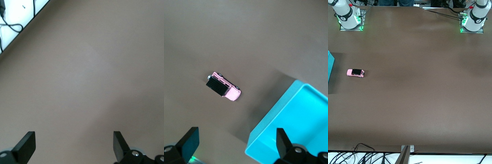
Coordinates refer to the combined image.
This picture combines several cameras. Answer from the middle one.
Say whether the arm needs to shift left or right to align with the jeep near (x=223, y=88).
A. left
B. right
A
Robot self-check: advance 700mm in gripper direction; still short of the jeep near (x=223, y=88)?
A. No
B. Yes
A
